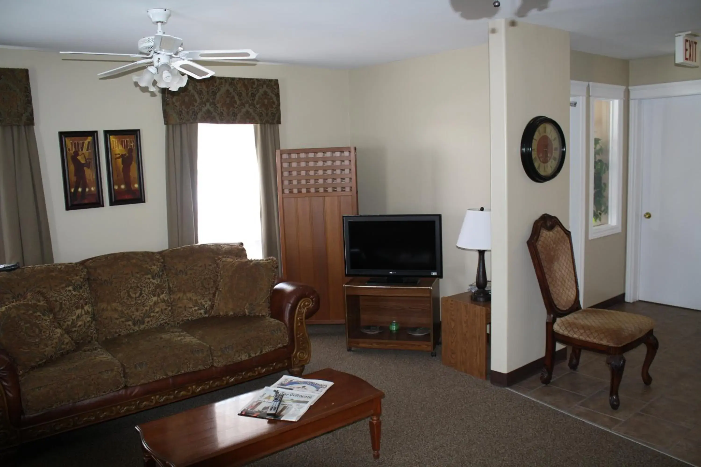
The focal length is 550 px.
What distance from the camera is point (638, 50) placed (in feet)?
16.6

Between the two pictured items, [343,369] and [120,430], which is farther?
[343,369]

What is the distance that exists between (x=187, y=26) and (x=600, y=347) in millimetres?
3380

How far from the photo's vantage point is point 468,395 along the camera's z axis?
3.80 metres

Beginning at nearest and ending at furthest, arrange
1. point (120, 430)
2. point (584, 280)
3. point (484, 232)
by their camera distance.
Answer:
point (120, 430) → point (484, 232) → point (584, 280)

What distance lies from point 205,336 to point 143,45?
193 centimetres

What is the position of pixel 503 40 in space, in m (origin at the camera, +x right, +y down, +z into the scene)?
(1.02, -1.28, 3.67)

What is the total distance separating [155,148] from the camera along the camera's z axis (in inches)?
187

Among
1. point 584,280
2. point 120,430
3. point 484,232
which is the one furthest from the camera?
point 584,280

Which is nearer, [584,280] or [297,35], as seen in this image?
[297,35]

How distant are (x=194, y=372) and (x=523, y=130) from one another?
2.77 m

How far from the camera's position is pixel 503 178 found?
377cm

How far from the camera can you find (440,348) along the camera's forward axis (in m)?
4.72

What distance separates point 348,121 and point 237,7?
2.70 m

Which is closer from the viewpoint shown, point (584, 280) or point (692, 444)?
point (692, 444)

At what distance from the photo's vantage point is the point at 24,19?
10.8ft

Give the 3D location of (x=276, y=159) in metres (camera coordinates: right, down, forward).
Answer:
(-0.68, -0.68, 5.12)

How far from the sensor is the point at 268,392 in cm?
296

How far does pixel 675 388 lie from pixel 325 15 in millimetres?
3417

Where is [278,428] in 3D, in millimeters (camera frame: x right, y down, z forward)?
(-339, 924, 2619)

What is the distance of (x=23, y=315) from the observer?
3275mm

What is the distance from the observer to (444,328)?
4.30m

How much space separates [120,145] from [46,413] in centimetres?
228
